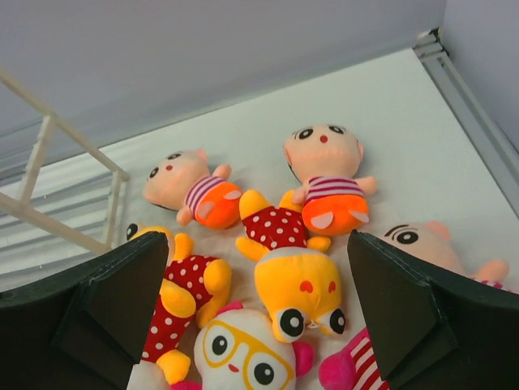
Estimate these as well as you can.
Q1. Scanning the image from right to left, is the pink stuffed toy at (238,353) passed before the pink doll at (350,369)?
A1. no

Q2. If only the left half of the picture were blacked out, would the pink doll be mostly blacked out too?
A2. no

Q3. If the image is covered over from the top downward, is the yellow-orange stuffed toy at (296,278) hidden before the pink stuffed toy at (238,353)?
A3. yes

